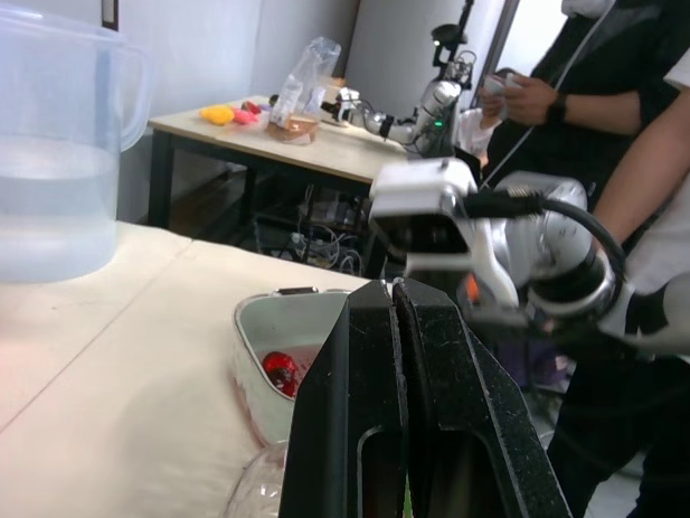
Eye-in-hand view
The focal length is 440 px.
[request] Depth estimate for point (556, 72), please. Report lengths in millimetres.
[reply] 959 millimetres
[request] Check if point (53, 383) is closer to camera than point (280, 270).
[reply] Yes
[request] please estimate depth for point (68, 374)
Report lengths in millimetres.
[reply] 383 millimetres
[request] What distance separates point (369, 312) from the camera (millimetres)?
[reply] 75 millimetres
